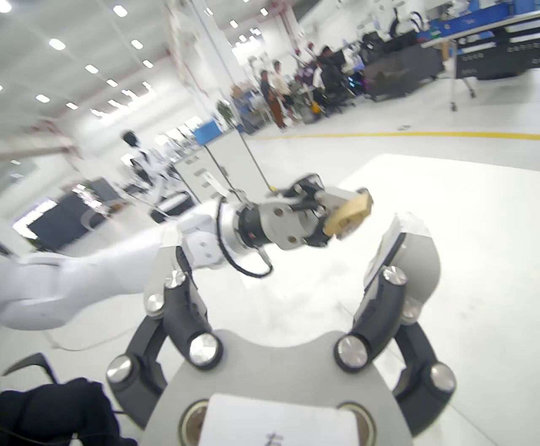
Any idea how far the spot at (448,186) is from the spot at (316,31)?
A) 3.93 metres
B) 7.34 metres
B) 7.34 metres
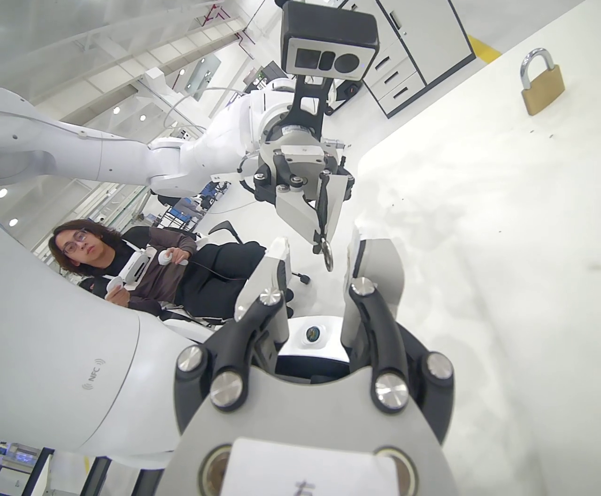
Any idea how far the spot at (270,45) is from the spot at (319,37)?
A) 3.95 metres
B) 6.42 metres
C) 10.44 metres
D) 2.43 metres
B) 6.42 metres
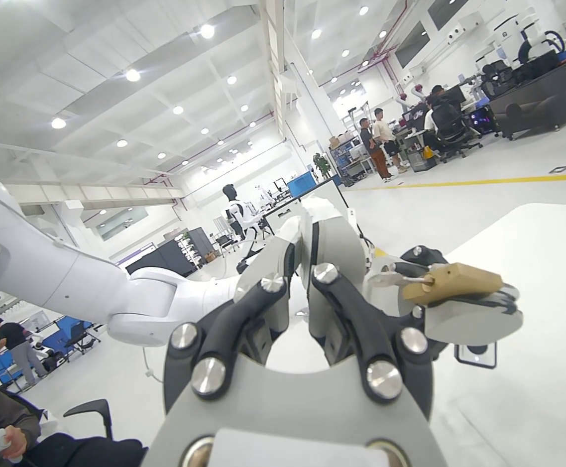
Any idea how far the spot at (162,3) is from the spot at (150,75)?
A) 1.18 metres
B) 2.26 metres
A) 1.18 metres
